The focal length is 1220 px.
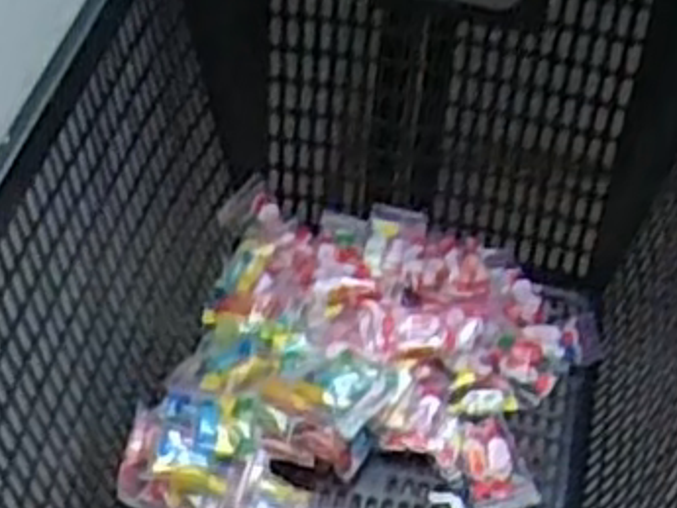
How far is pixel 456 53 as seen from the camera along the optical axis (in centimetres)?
97.0

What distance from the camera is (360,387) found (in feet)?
3.062

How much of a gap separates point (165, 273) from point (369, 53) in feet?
0.775

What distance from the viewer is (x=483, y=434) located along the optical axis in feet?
3.106

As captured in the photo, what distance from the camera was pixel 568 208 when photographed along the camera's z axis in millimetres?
1041

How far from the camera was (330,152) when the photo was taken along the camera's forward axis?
1039 millimetres

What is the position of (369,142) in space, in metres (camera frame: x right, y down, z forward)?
(0.028, -0.092, 1.033)

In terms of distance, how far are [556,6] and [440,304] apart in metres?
0.253

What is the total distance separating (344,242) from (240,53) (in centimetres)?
17.9

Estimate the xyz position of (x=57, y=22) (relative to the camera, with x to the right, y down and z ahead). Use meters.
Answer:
(-0.170, -0.140, 0.775)

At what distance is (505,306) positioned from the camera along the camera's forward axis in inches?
40.63

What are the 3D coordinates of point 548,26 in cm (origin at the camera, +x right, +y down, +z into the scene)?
(16.1, -17.2, 94.0)

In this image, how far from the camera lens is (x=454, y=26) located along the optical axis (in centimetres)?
95.4

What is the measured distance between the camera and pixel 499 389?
3.186 feet

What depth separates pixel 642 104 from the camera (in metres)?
0.973
